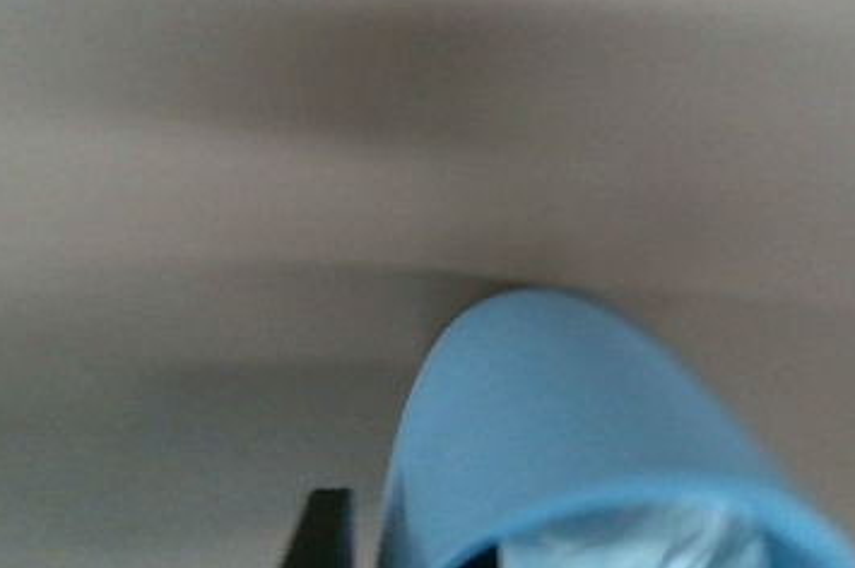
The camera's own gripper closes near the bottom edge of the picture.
How far is the greyer blue cup in front of your fingers, counting only the gripper's forward direction?

1.0 cm

For a straight-on approach to the greyer blue cup, what lateral and vertical repositioning does the gripper need first?
A) right 2.7 cm, down 2.1 cm
B) left 2.7 cm, down 2.1 cm
C) right 2.7 cm, up 2.1 cm
D) left 2.7 cm, up 2.1 cm

C

